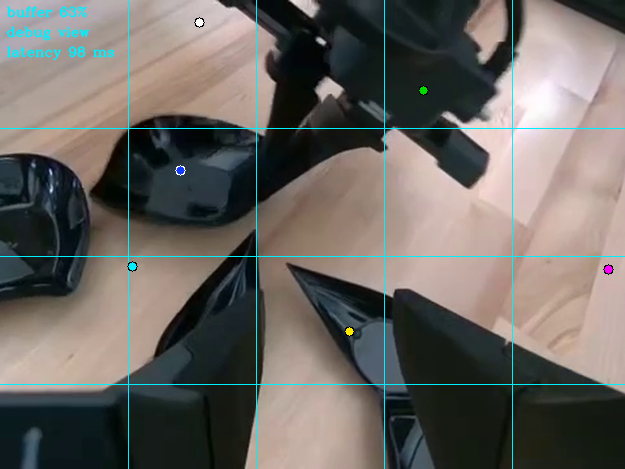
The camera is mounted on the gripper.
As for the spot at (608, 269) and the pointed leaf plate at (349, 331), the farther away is the spot at (608, 269).
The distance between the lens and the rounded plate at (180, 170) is 10 inches.
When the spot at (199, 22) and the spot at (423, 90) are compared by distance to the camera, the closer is the spot at (423, 90).
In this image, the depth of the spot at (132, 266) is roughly 9 inches.
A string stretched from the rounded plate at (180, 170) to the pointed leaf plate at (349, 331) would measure 5 inches.
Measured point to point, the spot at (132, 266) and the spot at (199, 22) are 10 inches apart.
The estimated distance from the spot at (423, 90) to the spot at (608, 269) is 9 inches.
